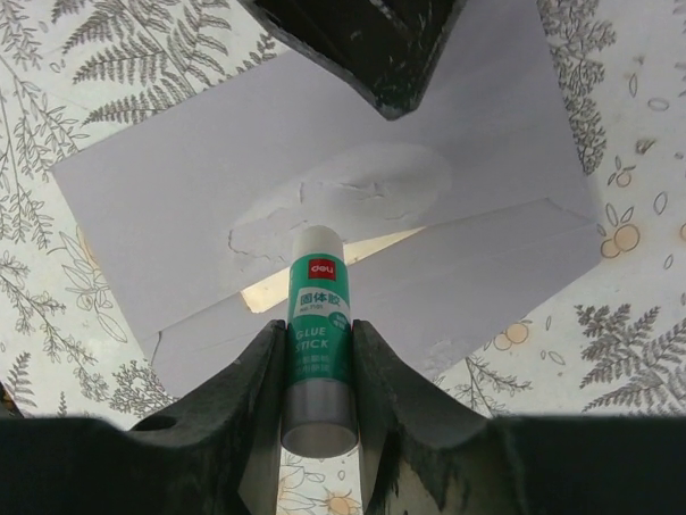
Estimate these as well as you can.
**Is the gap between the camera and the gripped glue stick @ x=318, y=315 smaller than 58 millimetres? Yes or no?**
no

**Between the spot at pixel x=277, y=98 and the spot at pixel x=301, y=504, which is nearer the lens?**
spot at pixel x=277, y=98

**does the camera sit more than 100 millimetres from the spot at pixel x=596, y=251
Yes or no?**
yes

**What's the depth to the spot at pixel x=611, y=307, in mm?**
217

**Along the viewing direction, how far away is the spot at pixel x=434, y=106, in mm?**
201

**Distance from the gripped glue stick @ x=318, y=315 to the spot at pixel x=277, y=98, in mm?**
111

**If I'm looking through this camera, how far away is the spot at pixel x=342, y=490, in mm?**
260

